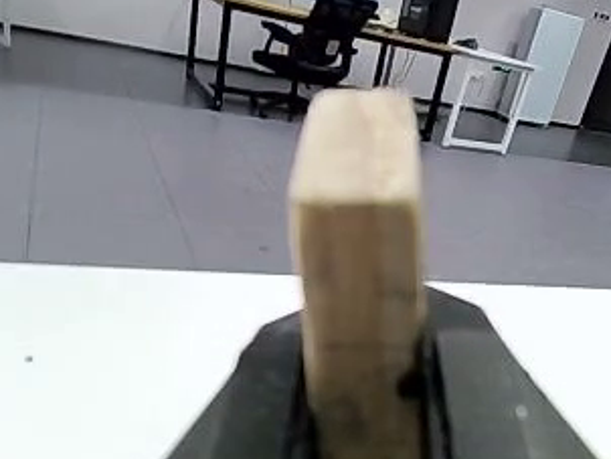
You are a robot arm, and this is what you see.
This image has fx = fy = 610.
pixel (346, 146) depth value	7.2 cm
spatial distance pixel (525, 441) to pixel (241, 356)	3.5 cm
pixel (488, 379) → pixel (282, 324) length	2.9 cm
